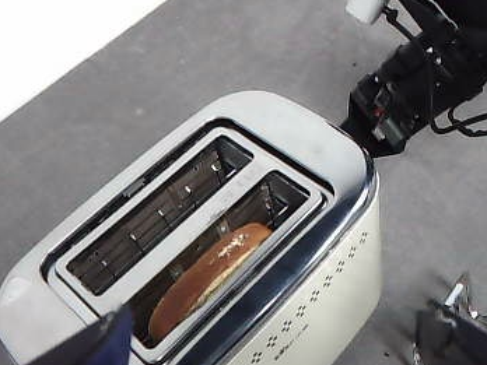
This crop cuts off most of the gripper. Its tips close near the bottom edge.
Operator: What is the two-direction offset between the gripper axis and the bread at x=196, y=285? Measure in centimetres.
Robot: left by 5.0 cm, down by 11.5 cm
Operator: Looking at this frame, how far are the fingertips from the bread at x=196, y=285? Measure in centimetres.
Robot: 26.8 cm
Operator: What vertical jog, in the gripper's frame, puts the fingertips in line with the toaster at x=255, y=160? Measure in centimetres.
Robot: down by 5.8 cm
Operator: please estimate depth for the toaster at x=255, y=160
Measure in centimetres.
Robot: 43.6 cm
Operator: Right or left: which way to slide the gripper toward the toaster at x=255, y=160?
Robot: left
